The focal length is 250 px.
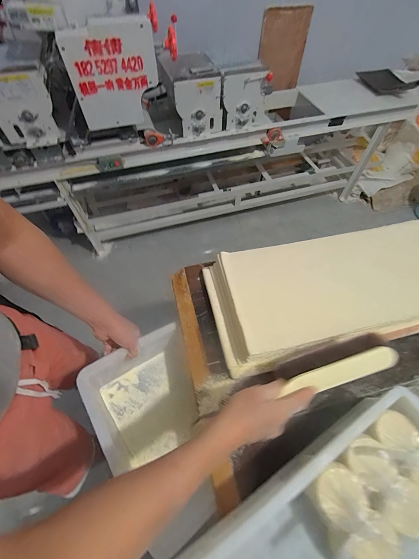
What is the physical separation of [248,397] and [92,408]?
34.0 cm

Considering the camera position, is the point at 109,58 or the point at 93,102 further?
the point at 93,102

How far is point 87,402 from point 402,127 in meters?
2.598

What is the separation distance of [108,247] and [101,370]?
49.46 inches

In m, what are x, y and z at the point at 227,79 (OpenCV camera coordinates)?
(0.077, -0.873, 1.096)

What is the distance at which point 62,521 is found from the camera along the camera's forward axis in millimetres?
247

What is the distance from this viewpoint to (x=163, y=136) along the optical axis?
1.177 metres

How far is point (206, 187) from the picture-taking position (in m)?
1.711

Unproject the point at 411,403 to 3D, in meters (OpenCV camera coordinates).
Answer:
(0.350, 0.216, 0.434)

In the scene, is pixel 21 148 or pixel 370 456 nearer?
pixel 370 456

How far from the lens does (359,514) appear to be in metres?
0.357

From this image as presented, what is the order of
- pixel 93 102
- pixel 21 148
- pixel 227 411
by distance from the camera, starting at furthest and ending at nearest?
1. pixel 21 148
2. pixel 93 102
3. pixel 227 411

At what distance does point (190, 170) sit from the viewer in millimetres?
1367

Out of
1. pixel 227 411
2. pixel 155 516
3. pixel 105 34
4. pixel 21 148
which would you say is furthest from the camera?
pixel 21 148

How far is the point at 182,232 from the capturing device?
1.860 m

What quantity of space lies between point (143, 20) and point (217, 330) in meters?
1.020

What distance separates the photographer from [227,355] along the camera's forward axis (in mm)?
555

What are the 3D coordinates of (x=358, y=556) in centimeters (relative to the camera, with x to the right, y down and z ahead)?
(20.6, 38.3, 34.6)

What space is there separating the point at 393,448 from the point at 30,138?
1501mm

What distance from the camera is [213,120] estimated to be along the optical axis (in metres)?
1.191

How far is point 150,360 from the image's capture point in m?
0.682

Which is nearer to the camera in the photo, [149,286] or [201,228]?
[149,286]

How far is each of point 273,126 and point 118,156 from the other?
0.818 m
